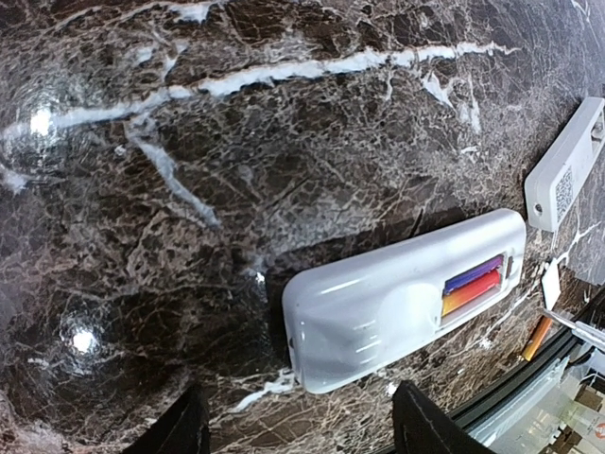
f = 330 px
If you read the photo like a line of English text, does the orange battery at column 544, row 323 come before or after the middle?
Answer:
after
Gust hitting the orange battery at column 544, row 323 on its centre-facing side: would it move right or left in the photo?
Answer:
right
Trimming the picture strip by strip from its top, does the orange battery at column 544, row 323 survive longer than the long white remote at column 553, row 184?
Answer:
yes
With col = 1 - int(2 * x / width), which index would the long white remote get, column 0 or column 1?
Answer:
column 0
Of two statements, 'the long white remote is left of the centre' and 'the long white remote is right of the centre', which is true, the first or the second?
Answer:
the second
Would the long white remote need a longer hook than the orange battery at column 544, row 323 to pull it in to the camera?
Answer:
no
